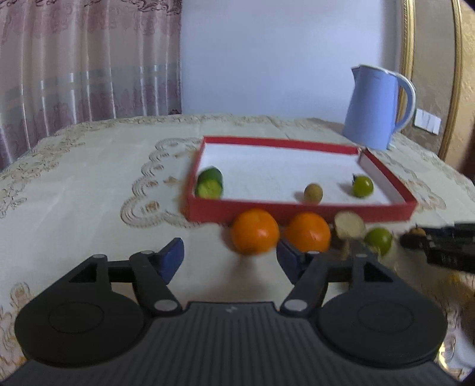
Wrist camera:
Width across the orange at pixel (254,229), please. Give it in cm.
It's about 4.5 centimeters across.

Give me the range from the camera to the blue electric kettle. Give it in cm.
Close to 50.2 centimeters.

Tell me which of the orange at pixel (254,229) and the red tray is more distant from the lens.
The red tray is the more distant one.

